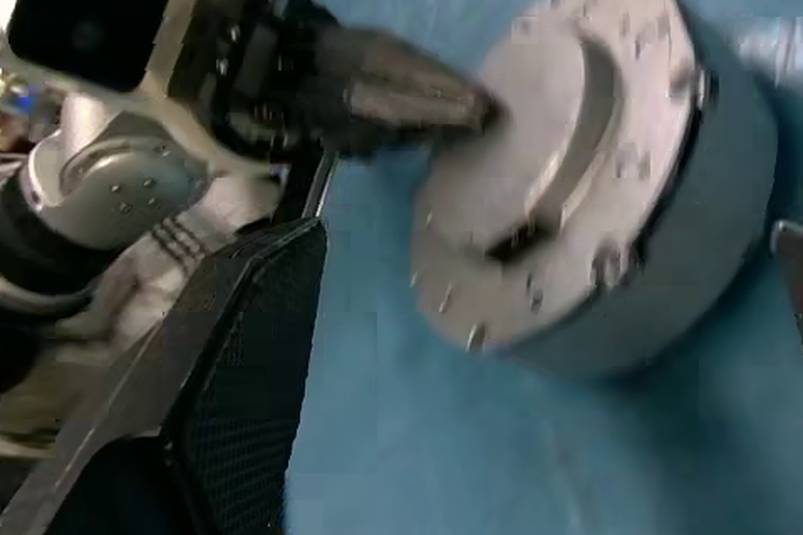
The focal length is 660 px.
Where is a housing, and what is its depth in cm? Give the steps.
Position in the image: (709, 212)
Endpoints: (518, 359), (687, 16)
Span in pixels = √((687 - 518)² + (359 - 16)²) = 382 px
Actual span ≈ 7.5 cm
Depth = focal length · actual span / span in pixels = 660 · 7.5 / 382 = 13.0 cm
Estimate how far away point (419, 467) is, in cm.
19.0
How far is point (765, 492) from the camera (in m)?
0.120
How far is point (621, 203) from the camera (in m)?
0.120
